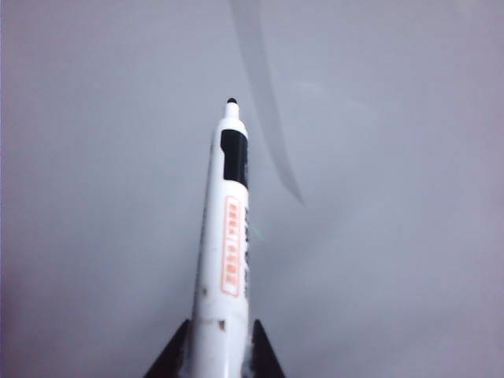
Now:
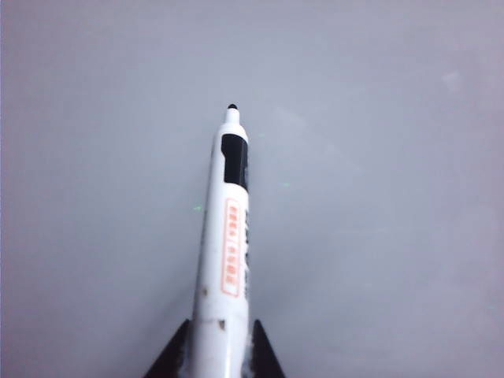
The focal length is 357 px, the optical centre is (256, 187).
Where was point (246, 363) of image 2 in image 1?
on the gripper
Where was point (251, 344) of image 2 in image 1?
on the gripper
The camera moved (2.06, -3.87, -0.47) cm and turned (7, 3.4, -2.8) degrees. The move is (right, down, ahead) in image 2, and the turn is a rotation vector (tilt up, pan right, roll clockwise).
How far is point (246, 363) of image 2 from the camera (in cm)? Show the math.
Match in image 1: it moves with the camera, so can't triangulate
Depth: about 7.9 cm
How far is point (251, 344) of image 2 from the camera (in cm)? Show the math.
Match in image 1: it moves with the camera, so can't triangulate
Depth: about 8.5 cm
